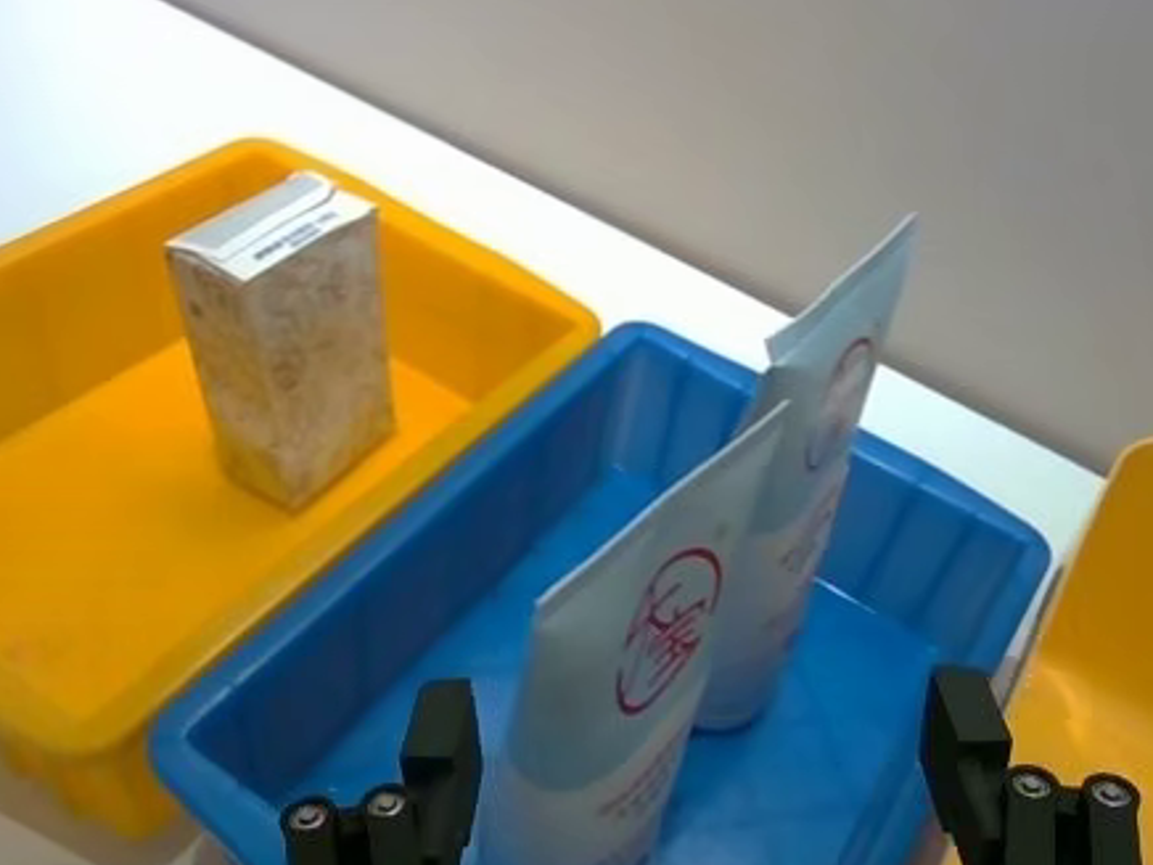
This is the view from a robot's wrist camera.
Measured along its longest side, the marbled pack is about 10.9cm.
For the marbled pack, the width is 6.7cm.
